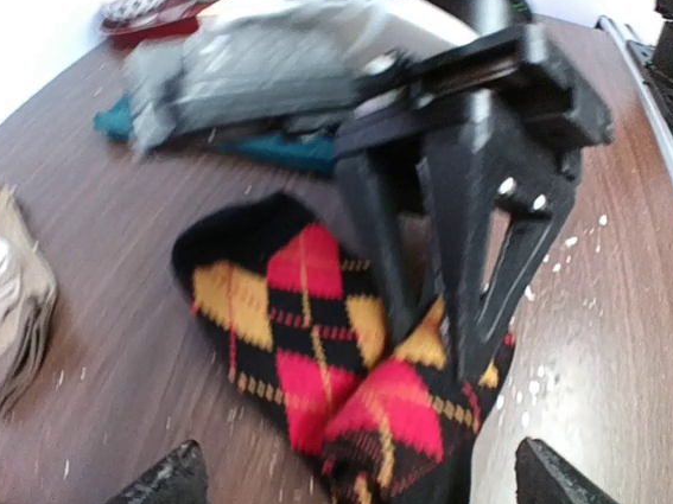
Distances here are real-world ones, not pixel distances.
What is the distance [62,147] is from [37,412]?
0.820 ft

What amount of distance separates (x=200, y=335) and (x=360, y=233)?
0.300 feet

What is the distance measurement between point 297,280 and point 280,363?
0.124 ft

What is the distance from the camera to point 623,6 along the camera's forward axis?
0.42 meters

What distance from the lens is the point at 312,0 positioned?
0.257 feet

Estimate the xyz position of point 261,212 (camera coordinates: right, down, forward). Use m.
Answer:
(-0.035, -0.018, 0.185)

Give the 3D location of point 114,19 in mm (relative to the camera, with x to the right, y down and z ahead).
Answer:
(-328, -340, 457)

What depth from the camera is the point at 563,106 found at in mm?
94

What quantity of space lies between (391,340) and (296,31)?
0.11 meters

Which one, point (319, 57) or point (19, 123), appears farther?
point (19, 123)

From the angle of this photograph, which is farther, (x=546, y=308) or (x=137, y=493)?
(x=546, y=308)

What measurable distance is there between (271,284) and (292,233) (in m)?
0.03

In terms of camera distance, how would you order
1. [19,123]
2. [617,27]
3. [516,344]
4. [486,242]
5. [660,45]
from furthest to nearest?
[617,27]
[19,123]
[660,45]
[516,344]
[486,242]

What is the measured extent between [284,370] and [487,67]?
0.12 metres

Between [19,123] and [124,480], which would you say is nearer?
[124,480]

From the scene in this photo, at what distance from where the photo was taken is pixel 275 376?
0.14 m

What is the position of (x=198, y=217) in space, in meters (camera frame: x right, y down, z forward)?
(-0.080, -0.020, 0.223)

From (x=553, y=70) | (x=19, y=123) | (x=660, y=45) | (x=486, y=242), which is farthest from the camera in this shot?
(x=19, y=123)

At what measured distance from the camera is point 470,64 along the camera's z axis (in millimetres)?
100

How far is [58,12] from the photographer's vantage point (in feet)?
1.37

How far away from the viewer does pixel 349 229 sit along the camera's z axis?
20.7cm

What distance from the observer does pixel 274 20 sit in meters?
0.08

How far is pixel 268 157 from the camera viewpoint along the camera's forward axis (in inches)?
9.51
